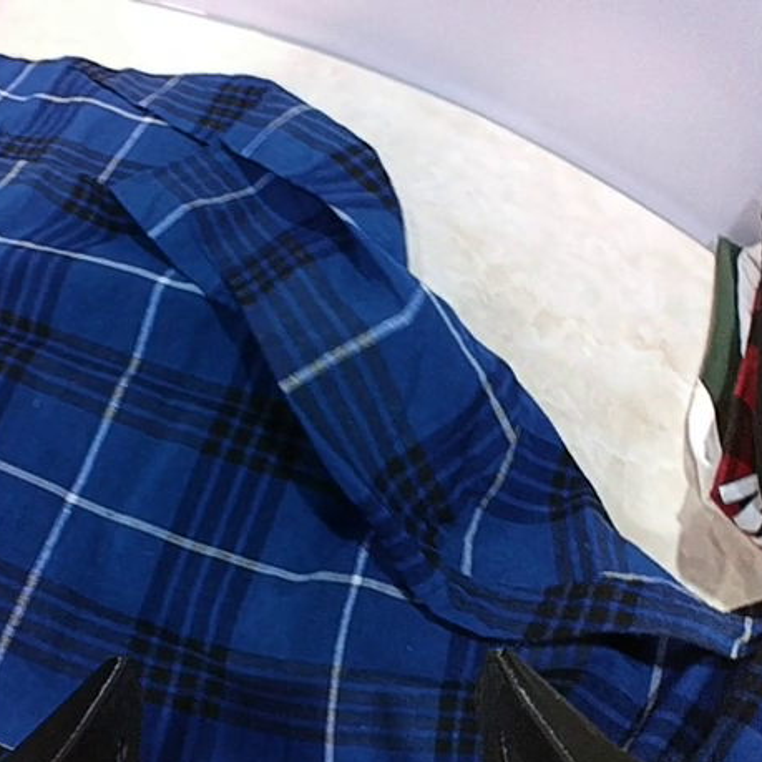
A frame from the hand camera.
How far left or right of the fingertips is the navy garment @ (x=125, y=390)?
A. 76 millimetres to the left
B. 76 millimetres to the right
A
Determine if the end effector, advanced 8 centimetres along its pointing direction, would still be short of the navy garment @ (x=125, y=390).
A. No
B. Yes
B
